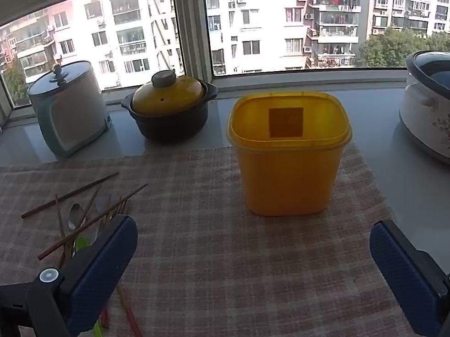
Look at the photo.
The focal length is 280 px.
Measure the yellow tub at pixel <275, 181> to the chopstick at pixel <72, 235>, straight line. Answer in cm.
30.7 cm
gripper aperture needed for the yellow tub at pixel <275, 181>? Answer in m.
0.120 m
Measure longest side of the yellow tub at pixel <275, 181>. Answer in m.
0.169 m
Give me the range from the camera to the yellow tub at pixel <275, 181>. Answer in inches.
13.2 in
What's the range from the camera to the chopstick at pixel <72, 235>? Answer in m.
0.335 m
